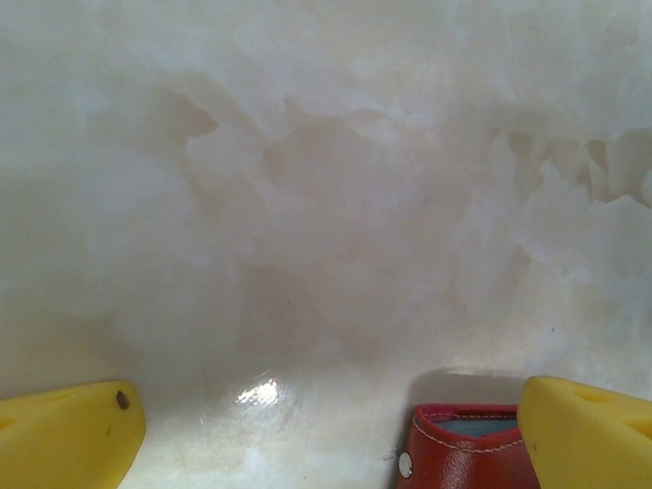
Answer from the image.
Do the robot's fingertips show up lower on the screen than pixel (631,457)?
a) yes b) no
b
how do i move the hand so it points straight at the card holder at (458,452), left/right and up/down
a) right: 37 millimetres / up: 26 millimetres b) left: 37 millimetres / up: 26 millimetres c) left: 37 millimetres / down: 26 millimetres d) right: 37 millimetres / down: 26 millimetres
d
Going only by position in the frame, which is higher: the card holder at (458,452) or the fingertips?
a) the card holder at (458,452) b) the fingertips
b
